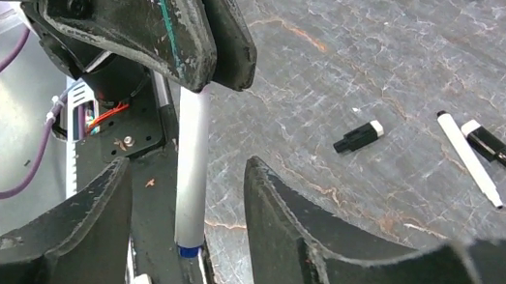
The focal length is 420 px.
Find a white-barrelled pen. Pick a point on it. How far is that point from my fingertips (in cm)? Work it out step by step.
Where the fingertips would meet: at (188, 164), depth ≈ 15.0 cm
White-barrelled pen: at (447, 123), depth ≈ 32.3 cm
Forward = object depth - fingertip depth = 32.3 - 15.0 = 17.3 cm
Right of the fingertips ≈ 19.9 cm
Down from the fingertips ≈ -1.2 cm
Distance = √(forward² + right² + down²) = √(17.3² + 19.9² + (-1.2)²) = 26.4 cm
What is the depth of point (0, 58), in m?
0.64
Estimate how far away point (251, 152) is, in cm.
38.1
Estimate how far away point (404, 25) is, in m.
0.40
